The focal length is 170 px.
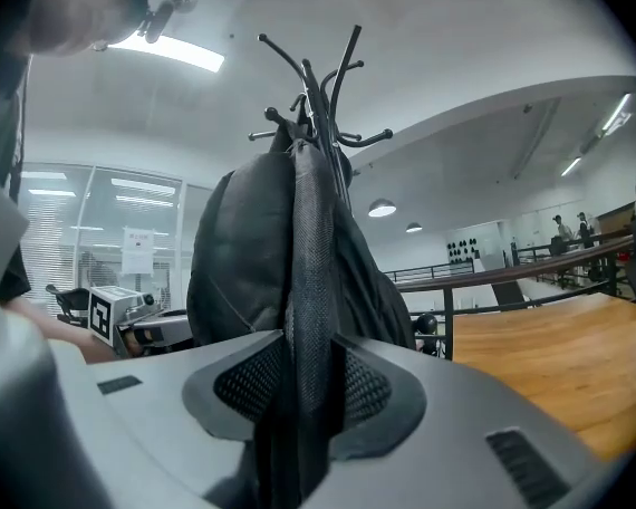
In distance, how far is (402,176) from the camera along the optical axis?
354.6cm

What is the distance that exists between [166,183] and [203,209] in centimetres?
53.1

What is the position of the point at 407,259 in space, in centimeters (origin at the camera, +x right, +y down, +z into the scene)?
(334.7, 19.6, 592.3)

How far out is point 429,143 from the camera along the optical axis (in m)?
2.76

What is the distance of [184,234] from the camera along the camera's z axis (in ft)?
5.11

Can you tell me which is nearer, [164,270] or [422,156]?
[164,270]

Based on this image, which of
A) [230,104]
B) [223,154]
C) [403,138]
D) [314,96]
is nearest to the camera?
[314,96]

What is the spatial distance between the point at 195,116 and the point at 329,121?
2.51 metres

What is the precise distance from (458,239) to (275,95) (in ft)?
25.39

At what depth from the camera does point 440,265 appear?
5.69 m

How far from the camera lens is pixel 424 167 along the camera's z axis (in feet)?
10.84

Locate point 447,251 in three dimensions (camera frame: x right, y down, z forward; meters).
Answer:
(5.217, -0.088, 5.890)

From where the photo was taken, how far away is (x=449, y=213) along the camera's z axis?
4823 millimetres

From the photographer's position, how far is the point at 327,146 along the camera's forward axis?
287 millimetres

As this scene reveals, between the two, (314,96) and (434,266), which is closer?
(314,96)

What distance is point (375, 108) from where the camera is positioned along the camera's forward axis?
48.98 inches

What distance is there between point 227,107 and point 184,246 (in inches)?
72.26
